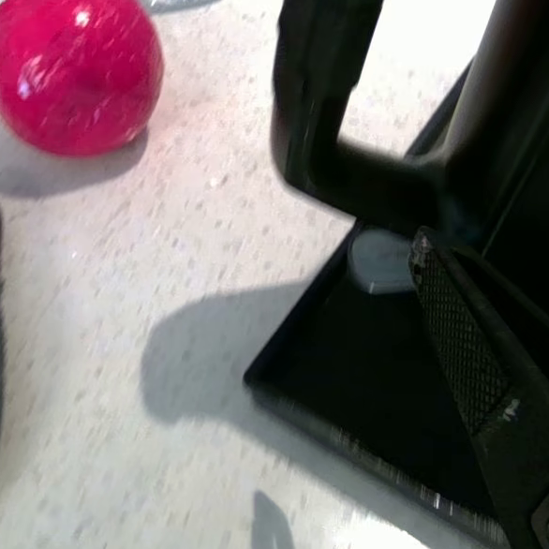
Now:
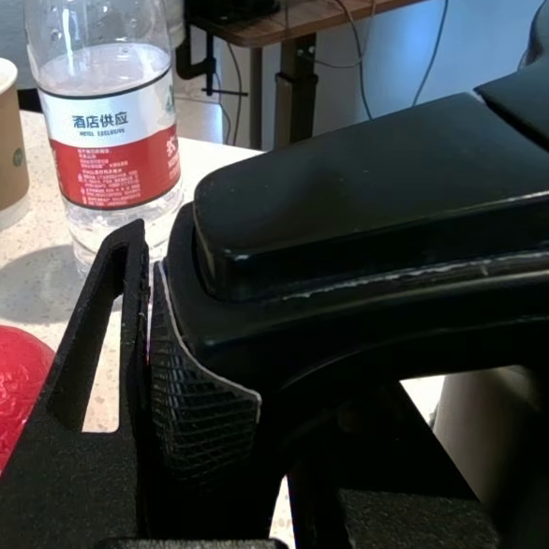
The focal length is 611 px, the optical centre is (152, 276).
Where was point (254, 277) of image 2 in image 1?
moved
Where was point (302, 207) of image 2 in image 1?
out of view
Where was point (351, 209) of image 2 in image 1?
out of view
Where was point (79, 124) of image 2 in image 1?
out of view
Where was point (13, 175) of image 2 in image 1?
out of view
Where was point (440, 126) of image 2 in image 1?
out of view
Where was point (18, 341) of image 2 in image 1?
out of view
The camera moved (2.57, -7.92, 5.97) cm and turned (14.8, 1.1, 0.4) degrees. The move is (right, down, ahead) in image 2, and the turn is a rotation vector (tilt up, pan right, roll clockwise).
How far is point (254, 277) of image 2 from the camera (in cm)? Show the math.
Same point in image 1: it moved, so can't triangulate
Depth ≈ 7.1 cm
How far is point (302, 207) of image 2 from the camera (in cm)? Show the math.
Same point in image 1: out of view, so can't triangulate
Depth ≈ 7.4 cm
